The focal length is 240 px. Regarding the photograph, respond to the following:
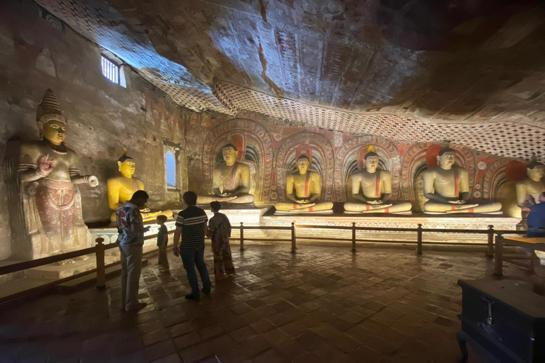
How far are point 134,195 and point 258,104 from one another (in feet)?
18.8

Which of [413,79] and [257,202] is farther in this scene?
[257,202]

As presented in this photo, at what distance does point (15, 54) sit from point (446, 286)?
8.14 metres

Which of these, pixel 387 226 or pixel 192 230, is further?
pixel 387 226

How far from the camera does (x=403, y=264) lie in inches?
186

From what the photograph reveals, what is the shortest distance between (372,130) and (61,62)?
26.3ft

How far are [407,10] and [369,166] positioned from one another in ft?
17.4

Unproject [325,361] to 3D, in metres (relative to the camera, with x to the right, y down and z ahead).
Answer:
(0.46, 1.55, 2.11)

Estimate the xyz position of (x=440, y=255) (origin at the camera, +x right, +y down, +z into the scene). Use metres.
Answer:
(3.71, 1.64, 5.40)

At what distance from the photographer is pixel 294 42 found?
13.5 feet

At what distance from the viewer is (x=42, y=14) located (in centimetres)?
475

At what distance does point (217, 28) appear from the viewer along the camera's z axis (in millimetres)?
4383

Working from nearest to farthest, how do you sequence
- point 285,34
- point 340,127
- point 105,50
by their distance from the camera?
point 285,34 → point 105,50 → point 340,127

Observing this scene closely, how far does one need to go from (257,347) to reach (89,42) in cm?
722

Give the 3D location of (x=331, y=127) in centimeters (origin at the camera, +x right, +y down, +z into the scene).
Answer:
(200, -183, 833)

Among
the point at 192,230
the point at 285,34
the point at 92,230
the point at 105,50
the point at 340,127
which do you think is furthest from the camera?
the point at 340,127

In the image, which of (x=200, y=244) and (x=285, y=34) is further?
(x=285, y=34)

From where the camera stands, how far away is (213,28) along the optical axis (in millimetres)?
4410

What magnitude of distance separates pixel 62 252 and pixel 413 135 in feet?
28.9

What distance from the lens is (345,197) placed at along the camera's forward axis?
27.7 feet

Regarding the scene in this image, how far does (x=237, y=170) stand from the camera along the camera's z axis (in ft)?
28.5

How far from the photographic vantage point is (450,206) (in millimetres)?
6523

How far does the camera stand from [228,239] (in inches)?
163
